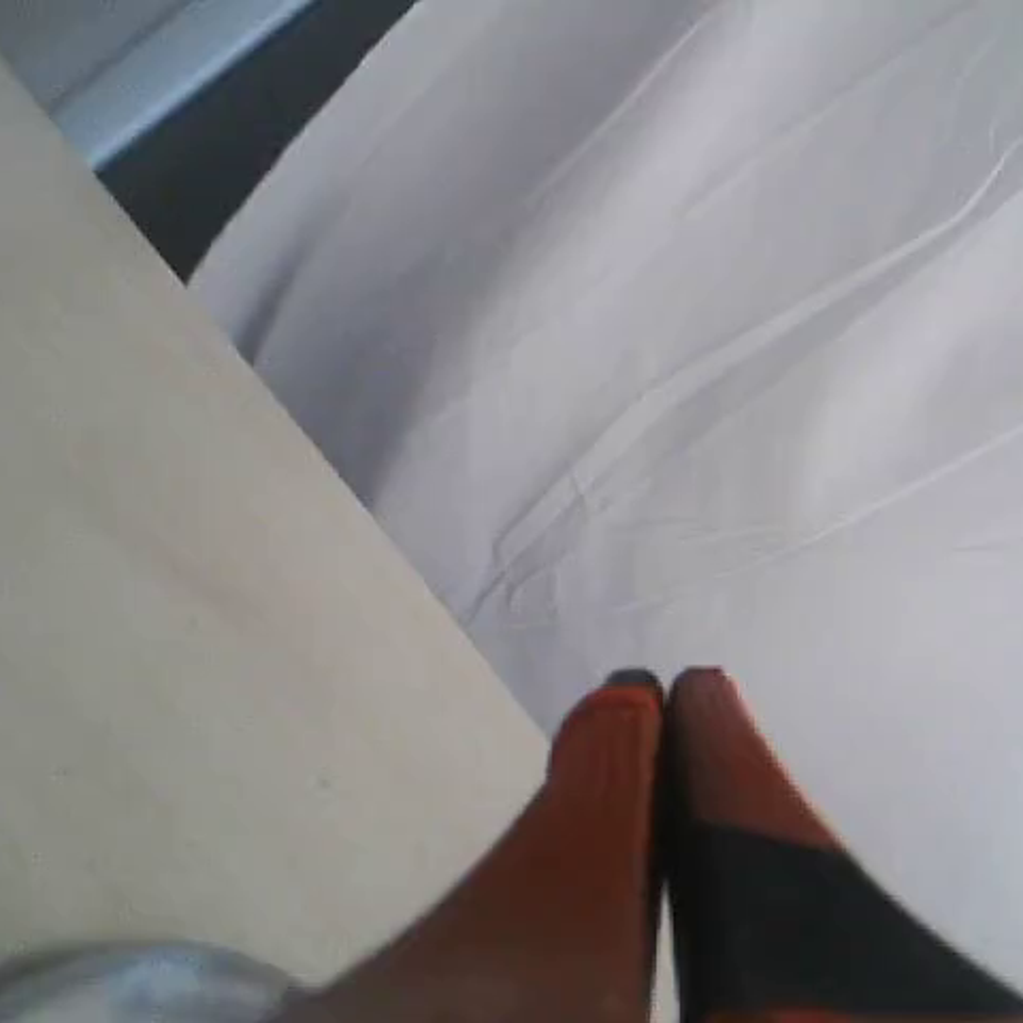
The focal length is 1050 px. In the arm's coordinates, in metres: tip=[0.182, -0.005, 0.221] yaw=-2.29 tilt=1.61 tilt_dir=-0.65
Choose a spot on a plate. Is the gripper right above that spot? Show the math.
Plate: at (131, 987)
Going straight down, the gripper lands: left of the picture
Error right in the picture ~ 0.059 m
Error up in the picture ~ 0.148 m
Picture right, in the arm's axes = (cos(yaw), sin(yaw)) = (cos(-2.29), sin(-2.29)) = (-0.659, -0.752)
Picture up, in the arm's axes = (-sin(yaw), cos(yaw)) = (0.752, -0.659)
Move = error right * picture right + error up * picture up = 0.059 * (-0.659, -0.752) + 0.148 * (0.752, -0.659) = (0.072, -0.142) m
Goal = tip + move = (0.182, -0.005) + (0.072, -0.142) = (0.254, -0.147) m
Distance to move = sqrt(0.072**2 + (-0.142)**2) = 0.159 m
Lined up (within 0.02 m)? 0.159 >= 0.02, so no
